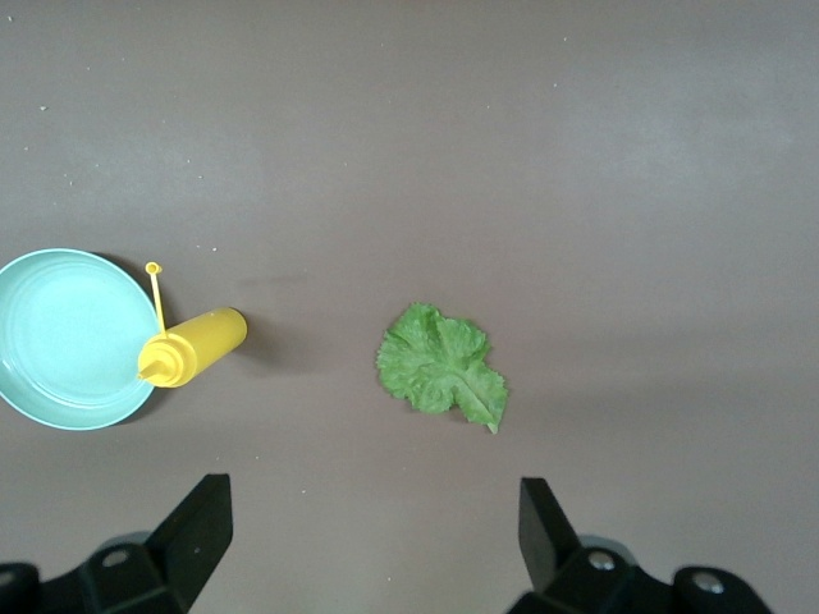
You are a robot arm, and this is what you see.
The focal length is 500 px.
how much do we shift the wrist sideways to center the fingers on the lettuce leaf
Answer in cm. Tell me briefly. Probably 3.4 cm right.
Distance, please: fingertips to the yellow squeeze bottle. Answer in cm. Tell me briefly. Something like 30.2 cm.
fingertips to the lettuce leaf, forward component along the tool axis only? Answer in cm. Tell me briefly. 37.6 cm forward.
